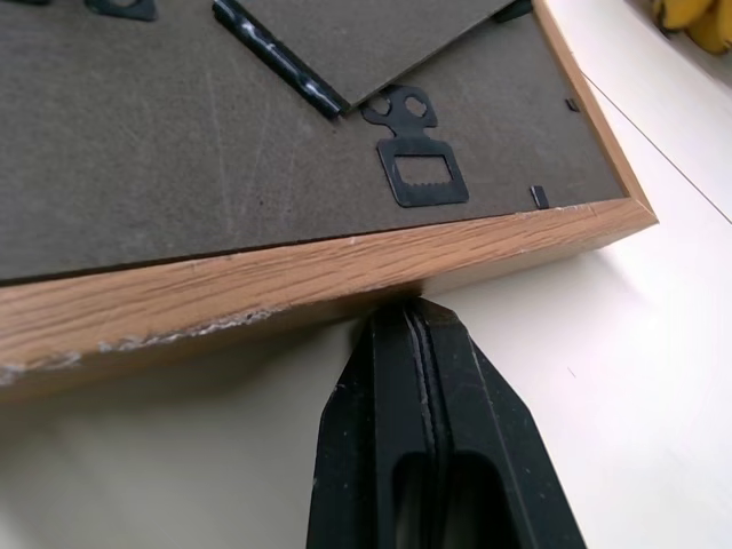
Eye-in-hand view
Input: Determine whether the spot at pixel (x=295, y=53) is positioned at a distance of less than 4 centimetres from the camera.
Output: no
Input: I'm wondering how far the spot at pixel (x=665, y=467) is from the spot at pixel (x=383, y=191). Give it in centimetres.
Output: 11.1 centimetres
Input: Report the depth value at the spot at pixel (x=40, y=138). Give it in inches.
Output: 2.4 inches
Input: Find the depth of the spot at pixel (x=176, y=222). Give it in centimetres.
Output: 6.6 centimetres
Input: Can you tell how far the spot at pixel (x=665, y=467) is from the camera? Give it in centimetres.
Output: 12.3 centimetres
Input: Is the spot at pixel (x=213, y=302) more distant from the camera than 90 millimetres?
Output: no
